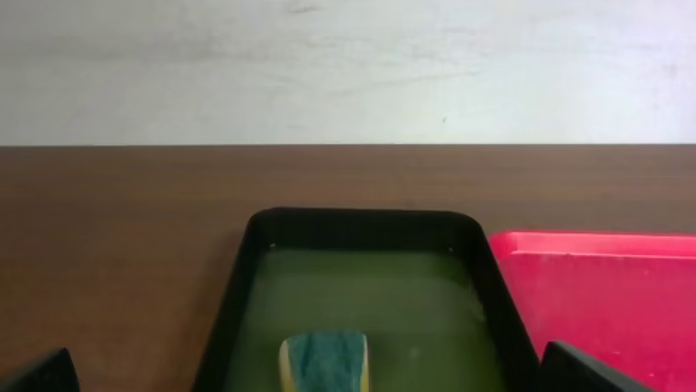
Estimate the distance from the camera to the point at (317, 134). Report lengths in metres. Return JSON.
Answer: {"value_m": 0.621}
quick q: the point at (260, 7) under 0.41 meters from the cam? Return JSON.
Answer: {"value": false}
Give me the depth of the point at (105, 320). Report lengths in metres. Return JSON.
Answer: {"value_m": 0.333}
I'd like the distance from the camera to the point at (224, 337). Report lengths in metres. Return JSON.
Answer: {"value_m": 0.290}
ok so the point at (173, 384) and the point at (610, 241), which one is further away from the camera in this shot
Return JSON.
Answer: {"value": "point at (610, 241)"}
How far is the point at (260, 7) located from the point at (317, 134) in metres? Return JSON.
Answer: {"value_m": 0.171}
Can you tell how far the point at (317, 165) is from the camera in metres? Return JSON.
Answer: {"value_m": 0.570}
